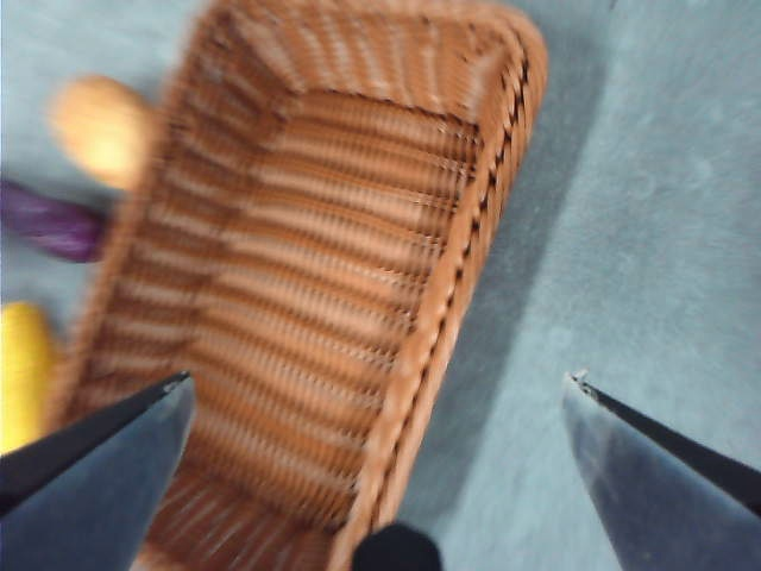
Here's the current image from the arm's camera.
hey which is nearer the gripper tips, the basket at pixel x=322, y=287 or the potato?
the basket
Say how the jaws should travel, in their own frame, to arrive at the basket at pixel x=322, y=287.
left: 3.7 cm; down: 3.9 cm; forward: 16.6 cm
